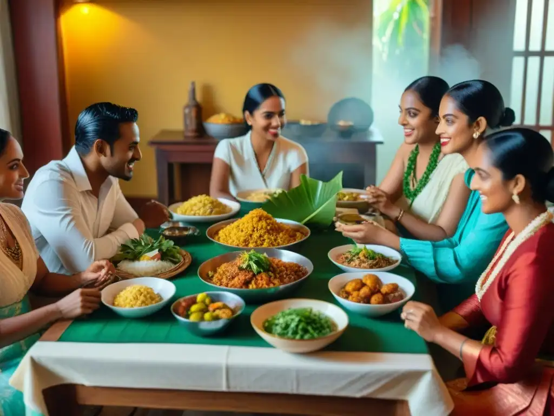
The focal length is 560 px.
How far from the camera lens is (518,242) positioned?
158 centimetres

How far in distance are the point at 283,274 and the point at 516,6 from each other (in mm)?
3361

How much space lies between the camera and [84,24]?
4.68 metres

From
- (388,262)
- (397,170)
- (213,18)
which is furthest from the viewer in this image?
(213,18)

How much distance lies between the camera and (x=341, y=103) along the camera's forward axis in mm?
4602

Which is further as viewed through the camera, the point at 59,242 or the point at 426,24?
the point at 426,24

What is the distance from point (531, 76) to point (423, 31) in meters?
1.03

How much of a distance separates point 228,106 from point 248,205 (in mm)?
2040

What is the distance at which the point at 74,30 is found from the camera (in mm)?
4695

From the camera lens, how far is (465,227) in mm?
2199

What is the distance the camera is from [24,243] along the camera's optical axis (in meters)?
1.93

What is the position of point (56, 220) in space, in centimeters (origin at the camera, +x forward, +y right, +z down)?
(213, -83, 5)

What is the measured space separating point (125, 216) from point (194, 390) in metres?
1.34

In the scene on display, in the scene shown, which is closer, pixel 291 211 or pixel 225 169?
pixel 291 211

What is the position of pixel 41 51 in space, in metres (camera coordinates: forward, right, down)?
(4.38, -1.84, -1.22)

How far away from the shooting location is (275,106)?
11.0 feet

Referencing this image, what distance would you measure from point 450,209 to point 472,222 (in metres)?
0.29

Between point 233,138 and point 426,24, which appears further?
point 426,24

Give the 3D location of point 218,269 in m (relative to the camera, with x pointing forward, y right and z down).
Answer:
(1.87, -0.19, 0.20)

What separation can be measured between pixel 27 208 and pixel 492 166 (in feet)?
5.58

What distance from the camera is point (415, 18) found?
4.80 m

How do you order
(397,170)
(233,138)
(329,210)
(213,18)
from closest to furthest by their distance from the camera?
(329,210), (397,170), (233,138), (213,18)

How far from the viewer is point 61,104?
455 centimetres
